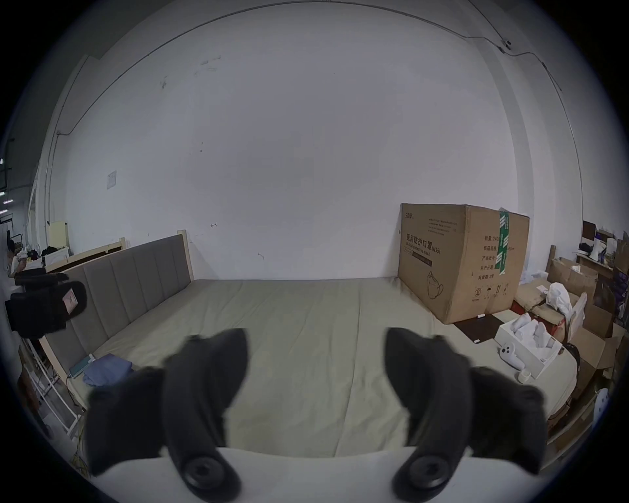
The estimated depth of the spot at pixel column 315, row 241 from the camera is 1167 millimeters.
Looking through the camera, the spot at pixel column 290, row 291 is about 1022 millimeters away.
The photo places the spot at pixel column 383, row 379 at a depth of 422 millimeters.
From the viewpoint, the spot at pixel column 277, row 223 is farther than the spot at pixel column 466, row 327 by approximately 577 millimeters.
